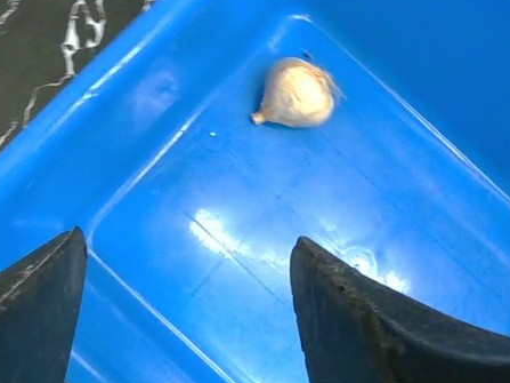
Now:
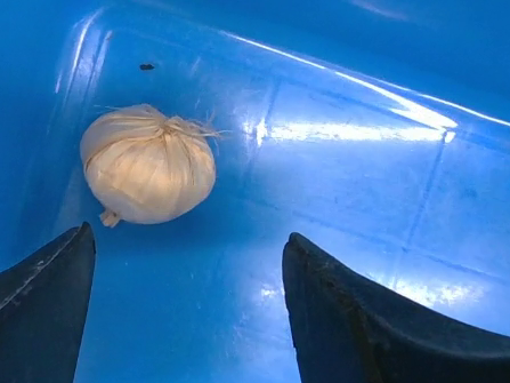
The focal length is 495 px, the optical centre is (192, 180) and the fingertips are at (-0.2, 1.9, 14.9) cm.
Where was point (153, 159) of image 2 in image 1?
[313, 85]
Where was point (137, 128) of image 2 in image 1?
[309, 66]
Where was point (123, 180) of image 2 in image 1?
[292, 89]
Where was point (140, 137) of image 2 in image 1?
[311, 69]
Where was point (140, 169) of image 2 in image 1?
[305, 87]
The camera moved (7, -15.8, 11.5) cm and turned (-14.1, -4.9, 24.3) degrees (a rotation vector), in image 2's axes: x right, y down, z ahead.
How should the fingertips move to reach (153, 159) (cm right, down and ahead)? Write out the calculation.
Match in image 1: (313, 85)
Lens distortion: small
Without the rotation = (313, 85) rotated by (14.1, 4.9, -24.3) degrees = (288, -108)
Parallax in y = -108 - 159 = -267 px
Pixels from centre = -108 - 180 = -288 px
Depth = (focal length * move down - pixels from centre * move ahead) / parallax = (495 * (-15.8) - (-288) * 11.5) / (-267) = (-7821 - (-3312)) / (-267) = -4509 / (-267) = 16.9 cm
Right of the camera = (x - centre x) * depth / focal length = (153 - 192) * 16.9 / 495 = -1.3 cm
Down from the camera = (y - centre y) * depth / focal length = (159 - 180) * 16.9 / 495 = -0.7 cm
Offset = (right, down, depth) - fingertips = (-1.3, -0.7, 16.9) - (-0.2, 1.9, 14.9) = (-1.1, -2.6, 2.0) cm
Between the fingers? no
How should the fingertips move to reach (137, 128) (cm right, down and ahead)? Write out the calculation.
Match in image 1: (309, 66)
Lens distortion: small
Without the rotation = (309, 66) rotated by (14.1, 4.9, -24.3) degrees = (276, -128)
Parallax in y = -128 - 128 = -256 px
Pixels from centre = -128 - 180 = -308 px
Depth = (focal length * move down - pixels from centre * move ahead) / parallax = (495 * (-15.8) - (-308) * 11.5) / (-256) = (-7821 - (-3542)) / (-256) = -4279 / (-256) = 16.7 cm
Right of the camera = (x - centre x) * depth / focal length = (137 - 192) * 16.7 / 495 = -1.9 cm
Down from the camera = (y - centre y) * depth / focal length = (128 - 180) * 16.7 / 495 = -1.8 cm
Offset = (right, down, depth) - fingertips = (-1.9, -1.8, 16.7) - (-0.2, 1.9, 14.9) = (-1.7, -3.7, 1.8) cm
Between the fingers? no
